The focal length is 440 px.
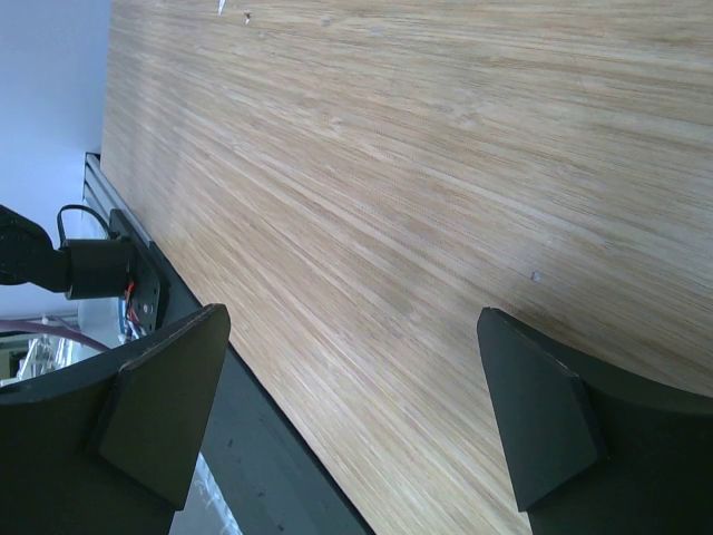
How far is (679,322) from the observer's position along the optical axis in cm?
11.4

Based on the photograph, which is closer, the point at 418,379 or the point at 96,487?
the point at 96,487

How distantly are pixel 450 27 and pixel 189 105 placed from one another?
27.0 centimetres

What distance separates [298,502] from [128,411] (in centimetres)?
19.5

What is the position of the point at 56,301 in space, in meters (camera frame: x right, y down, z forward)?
(-0.517, 0.059, 0.739)

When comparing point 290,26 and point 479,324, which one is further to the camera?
point 290,26

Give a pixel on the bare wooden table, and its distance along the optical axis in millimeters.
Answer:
(390, 167), 191 millimeters

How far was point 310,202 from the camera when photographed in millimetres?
238

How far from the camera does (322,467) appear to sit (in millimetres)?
237

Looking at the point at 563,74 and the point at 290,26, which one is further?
the point at 290,26

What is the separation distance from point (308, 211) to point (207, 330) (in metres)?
0.12

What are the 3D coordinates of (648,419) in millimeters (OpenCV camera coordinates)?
(43, 22, 63)

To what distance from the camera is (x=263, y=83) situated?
10.69 inches

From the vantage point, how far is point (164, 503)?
10.4cm

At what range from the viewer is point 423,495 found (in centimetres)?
18.2

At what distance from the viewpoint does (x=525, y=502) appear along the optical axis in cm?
11.0

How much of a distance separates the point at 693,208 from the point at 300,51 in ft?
0.67

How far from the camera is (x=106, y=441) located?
80mm
